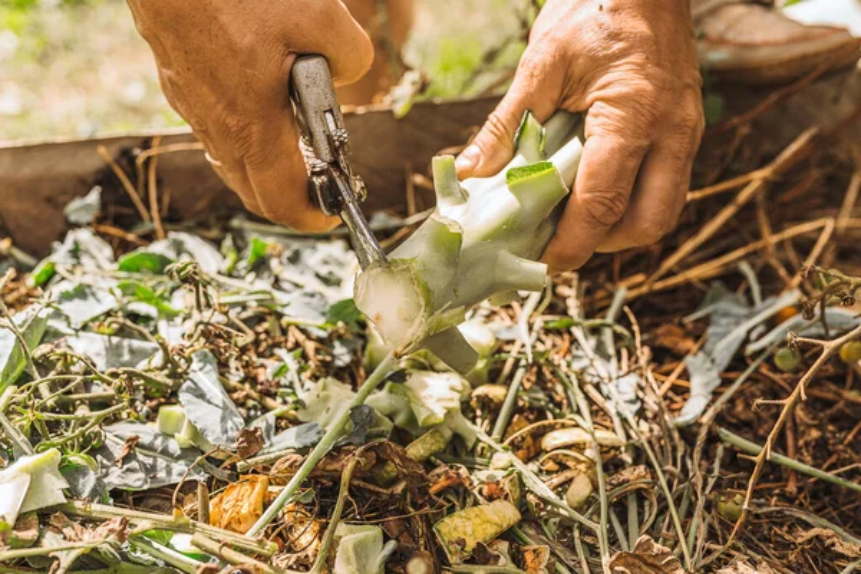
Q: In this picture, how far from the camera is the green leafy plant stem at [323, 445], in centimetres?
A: 61.1
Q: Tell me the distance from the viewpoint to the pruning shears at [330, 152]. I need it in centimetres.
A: 65.9
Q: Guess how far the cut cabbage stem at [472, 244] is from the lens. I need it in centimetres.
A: 65.9
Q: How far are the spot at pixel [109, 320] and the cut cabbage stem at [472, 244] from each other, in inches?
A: 10.0
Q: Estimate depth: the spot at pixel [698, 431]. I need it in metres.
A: 0.761
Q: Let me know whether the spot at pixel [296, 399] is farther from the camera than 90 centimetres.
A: No
